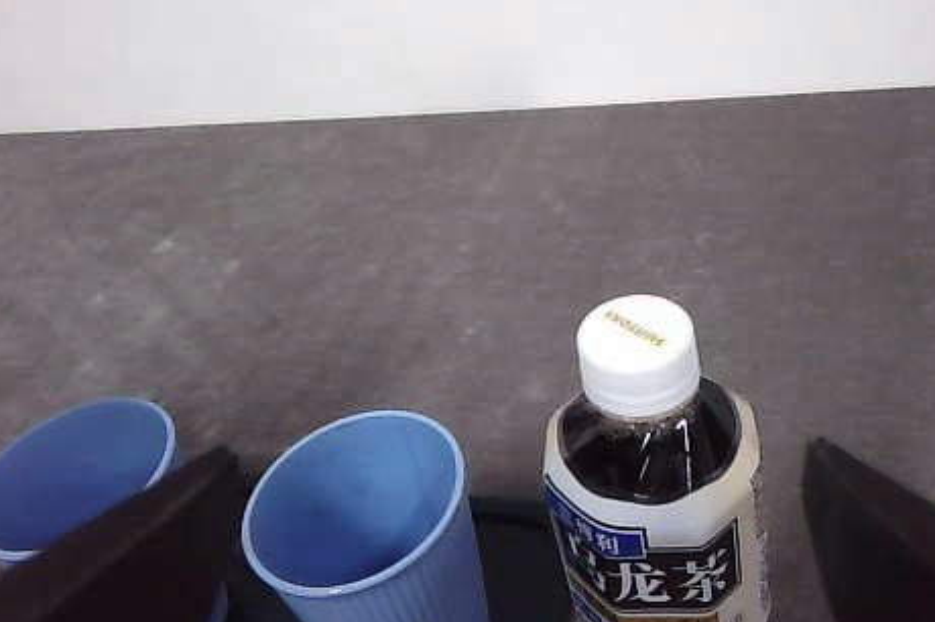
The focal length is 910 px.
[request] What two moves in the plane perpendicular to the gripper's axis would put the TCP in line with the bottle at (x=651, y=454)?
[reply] Move 1.3 inches to the right and 2.4 inches down.
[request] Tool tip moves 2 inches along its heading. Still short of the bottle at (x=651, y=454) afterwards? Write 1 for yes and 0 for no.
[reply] 1
